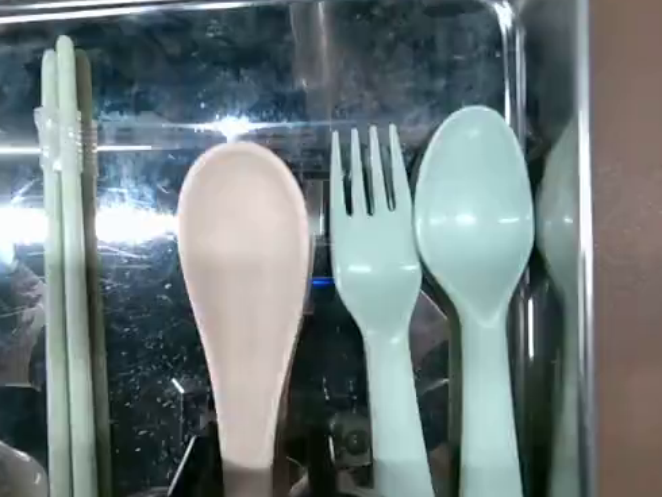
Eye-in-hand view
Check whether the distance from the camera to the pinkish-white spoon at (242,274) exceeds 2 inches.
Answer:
Yes.
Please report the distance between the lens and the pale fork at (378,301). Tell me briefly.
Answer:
Depth: 6 inches.
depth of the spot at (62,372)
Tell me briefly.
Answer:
It's 6 inches away.
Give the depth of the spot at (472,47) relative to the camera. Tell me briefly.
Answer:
Its depth is about 6 inches.
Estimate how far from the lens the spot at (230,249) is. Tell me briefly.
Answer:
I'd estimate 5 inches.
